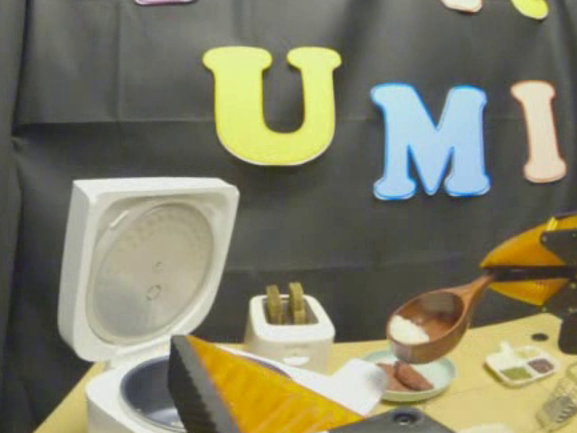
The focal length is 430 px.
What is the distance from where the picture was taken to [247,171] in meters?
1.084

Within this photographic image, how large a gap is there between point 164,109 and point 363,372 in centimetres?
87.8

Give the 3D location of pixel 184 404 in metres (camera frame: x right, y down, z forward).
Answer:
(-0.028, 0.075, 0.135)

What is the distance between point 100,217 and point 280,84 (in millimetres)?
791

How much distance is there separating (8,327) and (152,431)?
908mm

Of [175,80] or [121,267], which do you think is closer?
[121,267]

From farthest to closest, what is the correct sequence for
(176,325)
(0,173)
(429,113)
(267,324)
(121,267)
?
(429,113) → (0,173) → (267,324) → (176,325) → (121,267)

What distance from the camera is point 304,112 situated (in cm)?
109.9

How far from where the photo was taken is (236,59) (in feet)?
3.494

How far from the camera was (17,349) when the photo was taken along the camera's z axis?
101.9cm

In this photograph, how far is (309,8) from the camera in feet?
3.575

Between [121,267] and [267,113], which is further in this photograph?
[267,113]

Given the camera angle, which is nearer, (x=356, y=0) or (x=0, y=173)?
(x=0, y=173)

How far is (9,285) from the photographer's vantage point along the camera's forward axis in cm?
99.7

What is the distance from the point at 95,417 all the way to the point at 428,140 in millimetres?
1065

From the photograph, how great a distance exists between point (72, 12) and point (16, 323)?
1.085 metres

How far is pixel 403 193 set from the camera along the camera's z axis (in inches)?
45.48

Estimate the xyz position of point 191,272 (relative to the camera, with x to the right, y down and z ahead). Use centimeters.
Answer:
(-13.6, 9.1, 60.0)

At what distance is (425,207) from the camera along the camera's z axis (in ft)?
3.809

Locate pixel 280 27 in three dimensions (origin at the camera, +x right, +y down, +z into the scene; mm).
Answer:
(21, -570, 1083)

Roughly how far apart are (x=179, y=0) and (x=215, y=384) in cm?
121.5

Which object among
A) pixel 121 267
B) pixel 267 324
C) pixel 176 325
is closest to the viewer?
pixel 121 267

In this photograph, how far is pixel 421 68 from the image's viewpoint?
113.3cm
